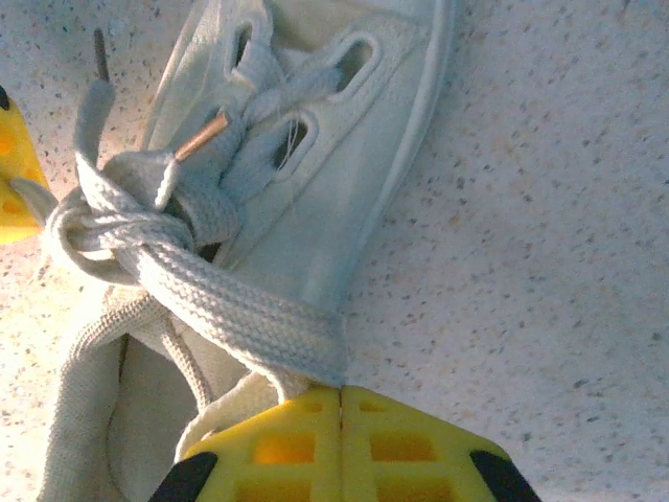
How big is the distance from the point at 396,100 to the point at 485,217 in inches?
2.79

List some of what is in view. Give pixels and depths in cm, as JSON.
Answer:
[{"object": "knot", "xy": [116, 220], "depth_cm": 8.9}]

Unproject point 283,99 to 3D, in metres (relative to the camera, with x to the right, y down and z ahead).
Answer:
(-0.015, -0.044, 0.117)

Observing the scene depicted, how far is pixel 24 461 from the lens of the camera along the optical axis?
194 millimetres

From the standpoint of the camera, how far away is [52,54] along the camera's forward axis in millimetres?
184

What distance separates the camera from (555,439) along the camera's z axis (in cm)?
17.3

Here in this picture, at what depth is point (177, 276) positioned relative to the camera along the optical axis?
0.284 feet

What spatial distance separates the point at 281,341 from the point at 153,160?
0.051 metres

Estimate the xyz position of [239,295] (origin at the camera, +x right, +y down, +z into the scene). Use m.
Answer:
(-0.020, 0.008, 0.086)

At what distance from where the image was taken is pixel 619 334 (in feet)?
0.554

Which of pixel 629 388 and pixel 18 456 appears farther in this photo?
pixel 18 456

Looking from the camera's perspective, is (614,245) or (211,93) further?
(614,245)

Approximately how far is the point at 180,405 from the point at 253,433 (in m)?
0.067

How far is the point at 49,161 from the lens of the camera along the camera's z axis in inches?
7.35

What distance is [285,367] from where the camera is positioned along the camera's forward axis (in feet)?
0.280

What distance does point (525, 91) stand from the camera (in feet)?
0.550

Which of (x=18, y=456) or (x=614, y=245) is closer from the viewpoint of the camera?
(x=614, y=245)

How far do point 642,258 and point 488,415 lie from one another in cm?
9.1
